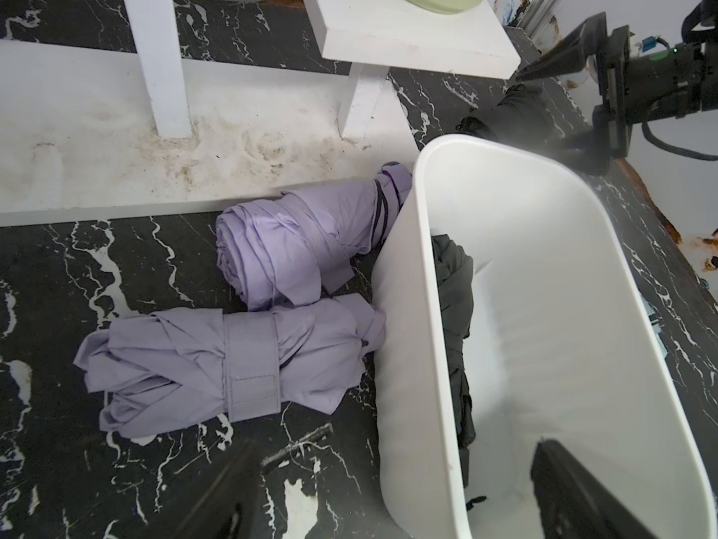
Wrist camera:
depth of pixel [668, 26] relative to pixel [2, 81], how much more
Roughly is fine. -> approx. 19 cm
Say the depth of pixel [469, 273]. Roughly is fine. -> approx. 29 cm
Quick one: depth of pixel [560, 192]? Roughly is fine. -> approx. 25 cm
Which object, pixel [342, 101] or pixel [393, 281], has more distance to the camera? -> pixel [342, 101]
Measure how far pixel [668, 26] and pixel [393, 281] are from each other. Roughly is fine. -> approx. 63 cm
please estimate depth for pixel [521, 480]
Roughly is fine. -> approx. 28 cm
